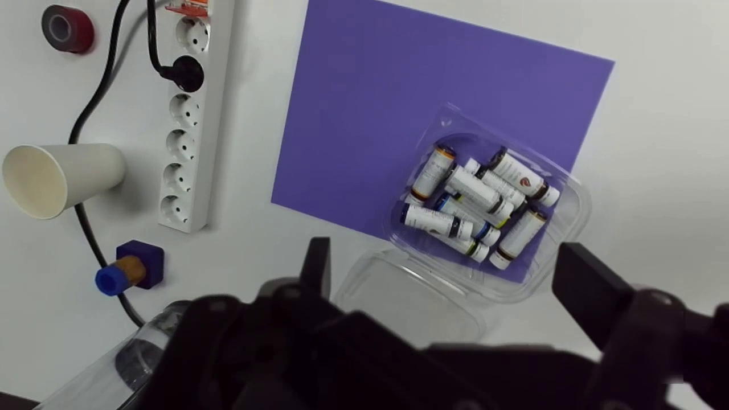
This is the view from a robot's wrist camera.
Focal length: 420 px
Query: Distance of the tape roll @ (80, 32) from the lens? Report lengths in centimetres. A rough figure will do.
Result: Roughly 50 cm.
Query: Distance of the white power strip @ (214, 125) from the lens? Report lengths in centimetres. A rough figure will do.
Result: Roughly 51 cm.
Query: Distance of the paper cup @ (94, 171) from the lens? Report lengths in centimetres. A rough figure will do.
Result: Roughly 51 cm.
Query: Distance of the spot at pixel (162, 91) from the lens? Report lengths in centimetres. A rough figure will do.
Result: Roughly 52 cm.
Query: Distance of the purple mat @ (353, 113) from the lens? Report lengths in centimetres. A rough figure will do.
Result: Roughly 49 cm.
